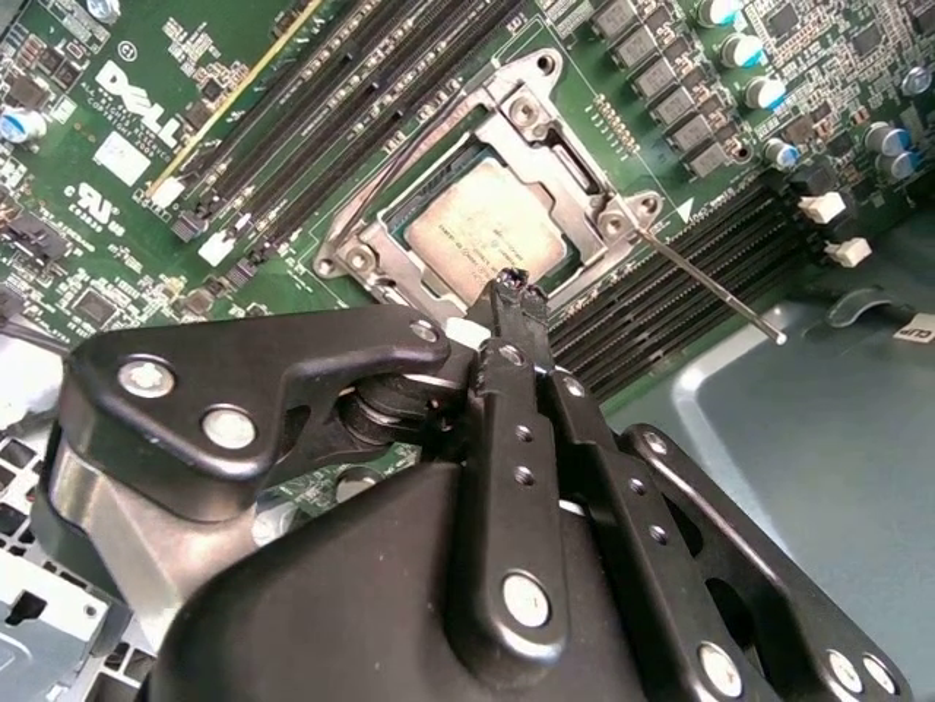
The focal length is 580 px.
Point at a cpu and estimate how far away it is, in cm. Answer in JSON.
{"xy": [484, 240], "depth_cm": 18.6}
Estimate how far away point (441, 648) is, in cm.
6.1
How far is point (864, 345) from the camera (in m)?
0.181
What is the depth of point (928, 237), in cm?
18.6
